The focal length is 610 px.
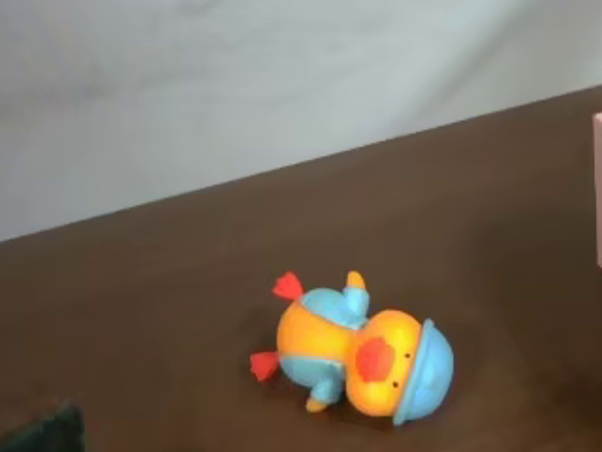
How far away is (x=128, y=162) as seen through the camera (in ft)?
2.04

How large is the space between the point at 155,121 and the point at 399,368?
1.319 feet

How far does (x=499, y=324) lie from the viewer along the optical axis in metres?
0.35

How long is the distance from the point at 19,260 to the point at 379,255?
34.8 centimetres

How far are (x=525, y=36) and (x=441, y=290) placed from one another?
12.83 inches

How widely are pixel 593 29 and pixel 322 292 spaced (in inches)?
17.29

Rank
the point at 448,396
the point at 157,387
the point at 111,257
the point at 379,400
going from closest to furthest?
the point at 379,400 → the point at 448,396 → the point at 157,387 → the point at 111,257

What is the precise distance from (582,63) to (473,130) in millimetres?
139

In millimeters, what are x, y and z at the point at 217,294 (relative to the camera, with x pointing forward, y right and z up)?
(462, -59, -50)

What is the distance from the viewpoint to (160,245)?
55.2cm

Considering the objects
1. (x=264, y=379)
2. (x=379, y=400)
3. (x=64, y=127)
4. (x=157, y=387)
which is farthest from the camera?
(x=64, y=127)

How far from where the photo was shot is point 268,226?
530 millimetres

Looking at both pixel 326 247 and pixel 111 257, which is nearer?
pixel 326 247

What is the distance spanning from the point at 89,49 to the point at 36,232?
7.68 inches

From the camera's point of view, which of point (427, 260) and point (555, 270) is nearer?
point (555, 270)

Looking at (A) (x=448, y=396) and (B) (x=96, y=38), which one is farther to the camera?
(B) (x=96, y=38)

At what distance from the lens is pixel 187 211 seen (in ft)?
1.97

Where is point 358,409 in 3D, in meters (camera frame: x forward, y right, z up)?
(0.300, 0.029, -0.090)

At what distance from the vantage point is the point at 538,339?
329mm

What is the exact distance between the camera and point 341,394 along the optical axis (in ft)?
1.05

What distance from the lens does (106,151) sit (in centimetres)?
61.5

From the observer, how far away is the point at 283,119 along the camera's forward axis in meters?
0.61

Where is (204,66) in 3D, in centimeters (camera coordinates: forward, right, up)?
(58.1, -8.7, 14.7)
